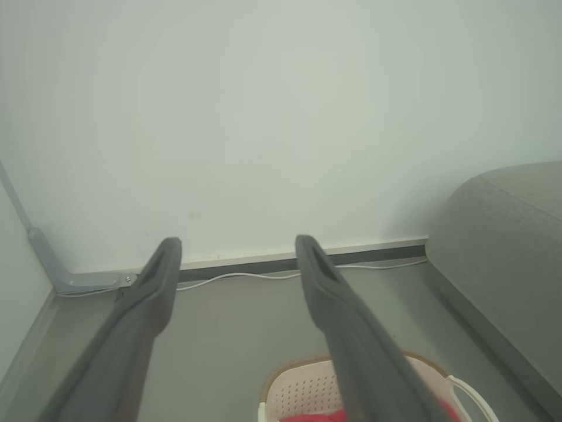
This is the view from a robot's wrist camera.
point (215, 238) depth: 0.75 metres.
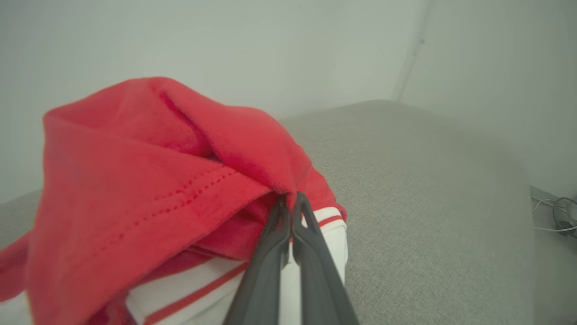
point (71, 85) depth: 0.34 metres.
